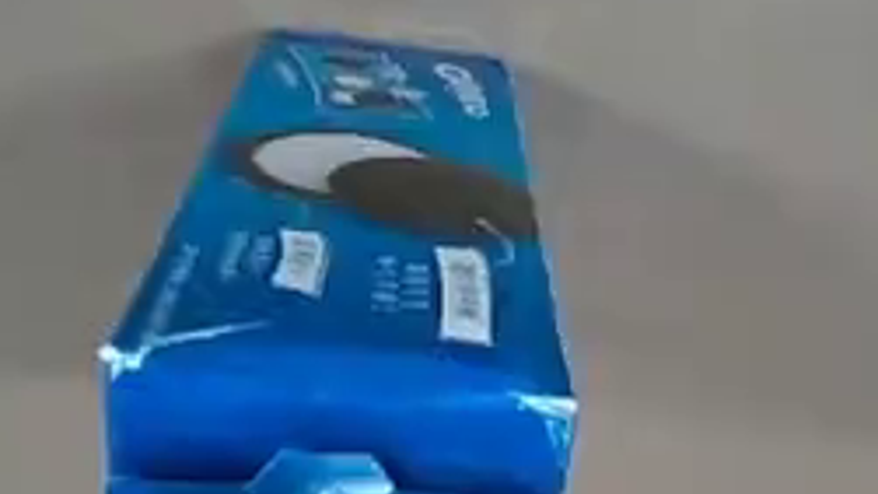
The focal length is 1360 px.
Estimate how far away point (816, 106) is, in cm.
34.4
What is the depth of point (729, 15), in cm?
33.9
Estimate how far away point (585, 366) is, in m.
0.358
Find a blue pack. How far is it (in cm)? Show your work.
Position in the image: (341, 404)
Edges: (102, 362), (573, 397)
Apparent size = sqrt((573 - 102)^2 + (397 - 362)^2) = 472 px
True size: about 6.0 cm
Distance = focal length * true size / apparent size = 1360 * 6.0 / 472 = 17.3 cm
